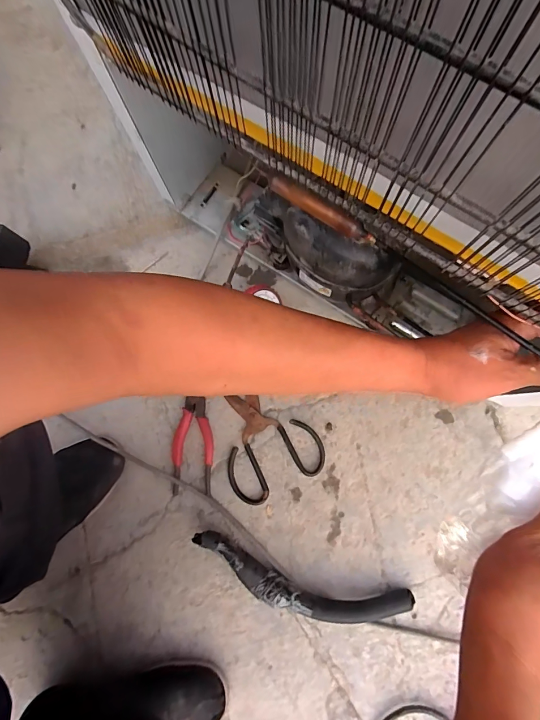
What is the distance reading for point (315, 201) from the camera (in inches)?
13.13

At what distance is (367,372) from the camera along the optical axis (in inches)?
11.84

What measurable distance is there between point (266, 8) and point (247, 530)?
21.78 inches

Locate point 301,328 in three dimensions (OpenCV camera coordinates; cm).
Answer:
(2.4, -2.4, 27.6)

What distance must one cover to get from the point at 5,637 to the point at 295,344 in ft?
2.098

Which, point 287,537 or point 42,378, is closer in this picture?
point 42,378

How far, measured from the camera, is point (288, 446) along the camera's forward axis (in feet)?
1.809

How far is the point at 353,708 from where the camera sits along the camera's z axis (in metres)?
0.503

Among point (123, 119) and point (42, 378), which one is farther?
point (123, 119)

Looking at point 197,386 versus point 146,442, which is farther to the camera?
point 146,442

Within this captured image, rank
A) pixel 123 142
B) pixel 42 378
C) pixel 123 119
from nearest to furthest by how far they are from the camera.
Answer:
pixel 42 378, pixel 123 119, pixel 123 142

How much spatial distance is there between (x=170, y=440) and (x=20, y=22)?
0.879 metres

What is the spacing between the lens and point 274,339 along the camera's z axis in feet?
0.867

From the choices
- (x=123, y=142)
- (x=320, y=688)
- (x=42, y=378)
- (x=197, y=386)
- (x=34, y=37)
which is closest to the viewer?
(x=42, y=378)

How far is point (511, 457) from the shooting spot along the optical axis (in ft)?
1.004

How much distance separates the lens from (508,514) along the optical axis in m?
0.303

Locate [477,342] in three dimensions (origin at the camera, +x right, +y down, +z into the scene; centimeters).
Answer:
(17.3, -1.5, 30.6)

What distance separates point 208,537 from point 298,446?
0.179 metres

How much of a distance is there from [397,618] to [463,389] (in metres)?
0.392

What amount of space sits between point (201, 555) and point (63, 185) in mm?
668

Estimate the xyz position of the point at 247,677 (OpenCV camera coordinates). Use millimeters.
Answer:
(-32, 445, 516)

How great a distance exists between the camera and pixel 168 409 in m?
0.582

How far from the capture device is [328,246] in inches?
15.77
